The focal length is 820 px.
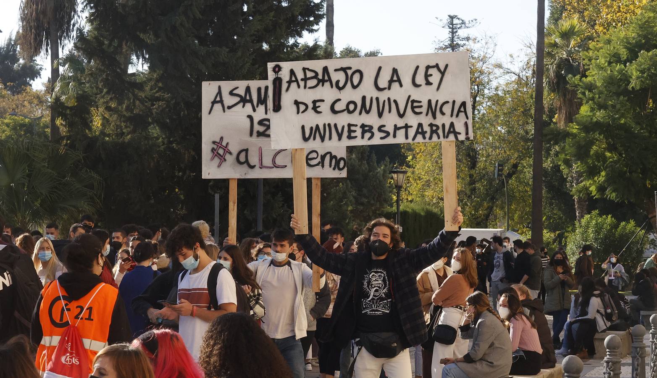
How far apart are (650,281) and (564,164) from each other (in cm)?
1560

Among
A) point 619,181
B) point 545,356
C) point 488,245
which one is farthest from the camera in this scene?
point 619,181

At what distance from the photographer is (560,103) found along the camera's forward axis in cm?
3356

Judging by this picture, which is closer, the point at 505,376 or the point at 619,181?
the point at 505,376

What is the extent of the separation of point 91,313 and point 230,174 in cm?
567

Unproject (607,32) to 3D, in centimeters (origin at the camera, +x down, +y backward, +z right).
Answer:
(-696, -3656, 1242)

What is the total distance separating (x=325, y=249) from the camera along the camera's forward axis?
6359mm

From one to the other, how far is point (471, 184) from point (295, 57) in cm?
2160

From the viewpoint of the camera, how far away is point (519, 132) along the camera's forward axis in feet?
138

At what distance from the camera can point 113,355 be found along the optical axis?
3209mm

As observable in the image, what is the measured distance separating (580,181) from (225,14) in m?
21.1

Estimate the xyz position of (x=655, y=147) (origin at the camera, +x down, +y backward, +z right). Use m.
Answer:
(-1.39, -27.69, 11.00)

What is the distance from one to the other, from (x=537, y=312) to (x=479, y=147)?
3468 centimetres

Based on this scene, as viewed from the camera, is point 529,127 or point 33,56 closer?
point 33,56

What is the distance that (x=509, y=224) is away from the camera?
150ft

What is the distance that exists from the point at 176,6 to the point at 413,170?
23202 millimetres

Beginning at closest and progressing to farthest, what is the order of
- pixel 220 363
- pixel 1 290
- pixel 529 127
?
pixel 220 363 → pixel 1 290 → pixel 529 127

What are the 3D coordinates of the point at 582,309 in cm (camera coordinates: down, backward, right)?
(184, -1253, 387)

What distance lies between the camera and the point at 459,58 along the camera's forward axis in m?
7.08

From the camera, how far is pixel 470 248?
1570cm

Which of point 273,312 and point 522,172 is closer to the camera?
point 273,312

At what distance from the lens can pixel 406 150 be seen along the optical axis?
5250 centimetres

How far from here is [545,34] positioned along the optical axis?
38.0 meters
